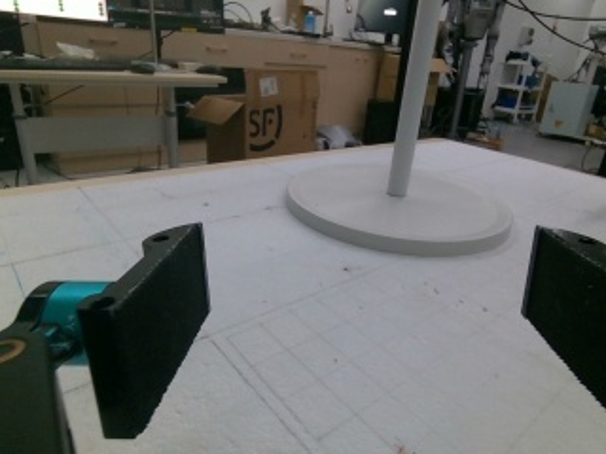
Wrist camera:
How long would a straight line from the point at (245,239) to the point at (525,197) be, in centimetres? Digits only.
32.6
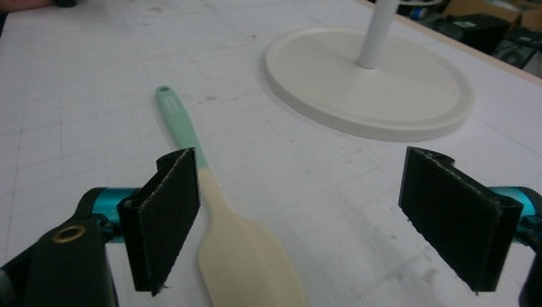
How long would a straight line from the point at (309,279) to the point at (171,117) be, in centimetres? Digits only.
15.4
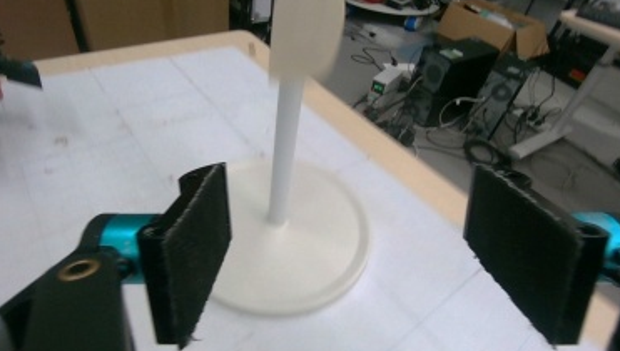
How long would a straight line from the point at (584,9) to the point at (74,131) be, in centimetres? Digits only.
158.2
